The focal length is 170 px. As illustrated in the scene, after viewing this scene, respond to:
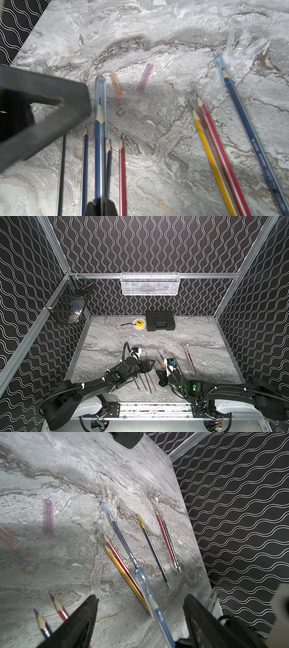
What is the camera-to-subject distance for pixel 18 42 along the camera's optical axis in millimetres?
554

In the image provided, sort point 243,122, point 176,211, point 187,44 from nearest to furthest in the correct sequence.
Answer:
point 176,211 < point 243,122 < point 187,44

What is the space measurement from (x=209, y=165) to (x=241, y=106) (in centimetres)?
6.9

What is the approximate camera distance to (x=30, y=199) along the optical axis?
9.11 inches

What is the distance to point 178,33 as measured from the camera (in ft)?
1.00

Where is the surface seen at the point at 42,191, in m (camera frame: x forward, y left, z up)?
(0.232, 0.158, -0.122)

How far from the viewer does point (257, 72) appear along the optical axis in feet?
0.76

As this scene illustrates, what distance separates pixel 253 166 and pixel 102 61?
27.3 centimetres

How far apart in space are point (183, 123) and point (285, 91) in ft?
0.33

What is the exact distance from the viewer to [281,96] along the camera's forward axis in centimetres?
21.2

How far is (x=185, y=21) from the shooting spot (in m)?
0.31

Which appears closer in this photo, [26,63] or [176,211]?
[176,211]

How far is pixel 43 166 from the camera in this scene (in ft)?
0.83

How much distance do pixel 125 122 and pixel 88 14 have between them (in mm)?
343

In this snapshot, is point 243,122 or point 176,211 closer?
point 176,211

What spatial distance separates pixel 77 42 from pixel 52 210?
0.35 meters

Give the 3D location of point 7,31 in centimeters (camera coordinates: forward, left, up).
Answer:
(52.0, 47.8, 25.4)

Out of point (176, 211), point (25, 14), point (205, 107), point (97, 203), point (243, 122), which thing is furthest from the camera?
point (25, 14)

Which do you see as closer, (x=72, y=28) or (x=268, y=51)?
(x=268, y=51)

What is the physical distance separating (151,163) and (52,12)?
1.982 ft

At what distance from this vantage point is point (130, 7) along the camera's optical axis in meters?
0.39

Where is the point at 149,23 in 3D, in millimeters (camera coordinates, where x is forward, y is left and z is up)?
(342, -4, 150)

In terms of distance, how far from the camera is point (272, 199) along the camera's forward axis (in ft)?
0.56
